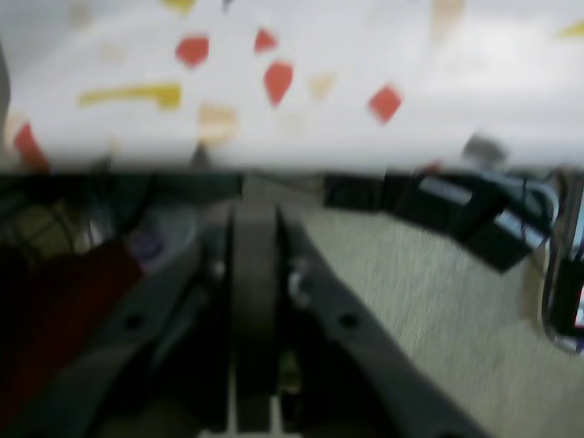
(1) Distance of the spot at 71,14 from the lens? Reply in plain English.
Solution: Estimated at 14 centimeters.
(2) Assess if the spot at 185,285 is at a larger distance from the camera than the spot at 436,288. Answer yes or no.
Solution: no
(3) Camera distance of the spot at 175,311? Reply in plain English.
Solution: About 9 centimeters from the camera.
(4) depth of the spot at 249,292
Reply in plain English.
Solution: Close to 10 centimeters.
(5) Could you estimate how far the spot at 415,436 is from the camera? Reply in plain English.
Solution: That's 6 centimeters.
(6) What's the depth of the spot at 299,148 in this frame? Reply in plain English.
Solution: Looks like 14 centimeters.
